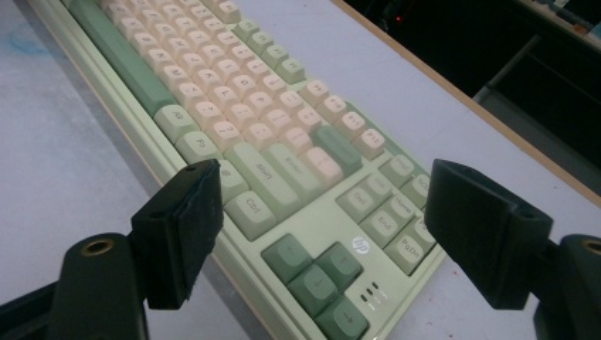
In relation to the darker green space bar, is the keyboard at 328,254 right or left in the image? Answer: Right
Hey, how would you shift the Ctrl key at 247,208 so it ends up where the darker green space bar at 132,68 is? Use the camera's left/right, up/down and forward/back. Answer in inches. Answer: Left 3.0 in / up 3.2 in / forward 1.4 in
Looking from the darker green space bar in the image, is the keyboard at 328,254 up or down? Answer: Down
